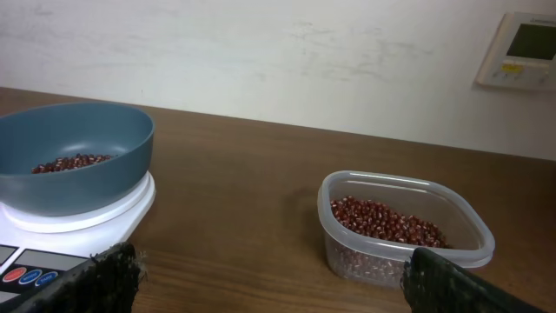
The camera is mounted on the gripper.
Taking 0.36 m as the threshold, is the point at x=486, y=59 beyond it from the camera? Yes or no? Yes
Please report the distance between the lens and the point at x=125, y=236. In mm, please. 294 mm
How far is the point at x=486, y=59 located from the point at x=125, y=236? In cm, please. 64.7 cm
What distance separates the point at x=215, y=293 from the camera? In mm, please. 264 mm
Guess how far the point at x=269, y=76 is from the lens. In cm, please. 58.0 cm
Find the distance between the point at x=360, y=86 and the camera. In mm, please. 571 mm
